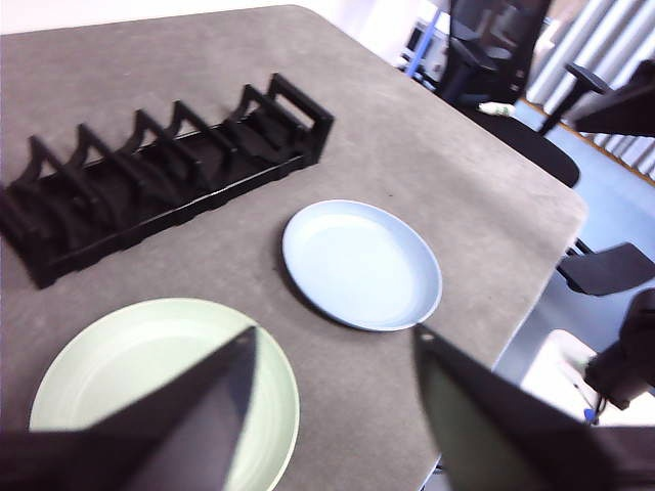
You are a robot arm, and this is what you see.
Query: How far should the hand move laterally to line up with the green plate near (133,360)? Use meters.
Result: 0.176 to the left
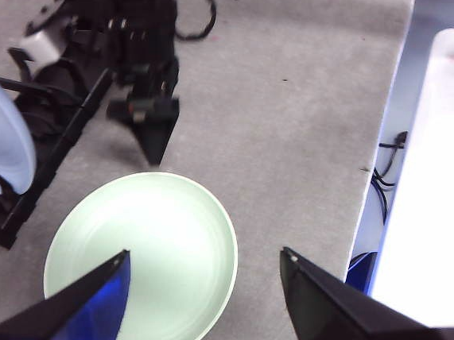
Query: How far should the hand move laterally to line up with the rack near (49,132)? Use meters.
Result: 0.204 to the left
